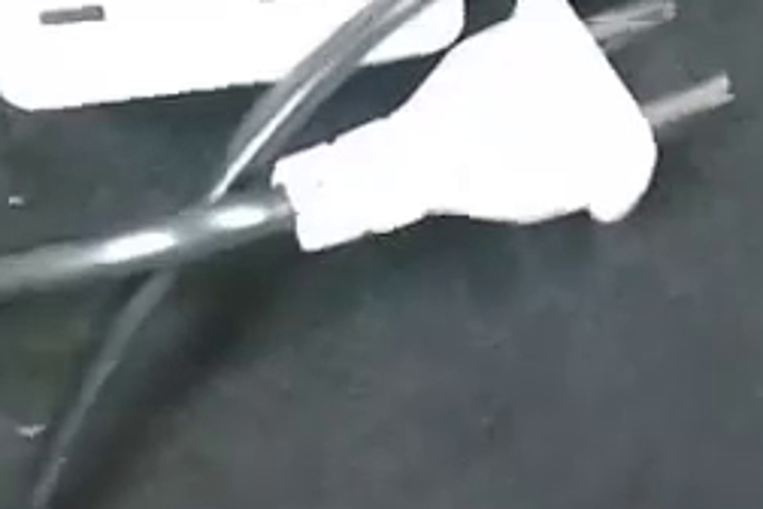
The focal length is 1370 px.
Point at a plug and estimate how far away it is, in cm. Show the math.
Location: (522, 131)
Edges: (443, 59), (553, 219)
Apparent span = √((553 − 443)² + (219 − 59)²) = 194 px
True span ≈ 2.2 cm
Depth = focal length × true span / apparent span = 1370 × 2.2 / 194 = 15.5 cm
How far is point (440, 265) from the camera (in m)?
0.168
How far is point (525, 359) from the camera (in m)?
0.173
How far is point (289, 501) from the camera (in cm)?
17.4
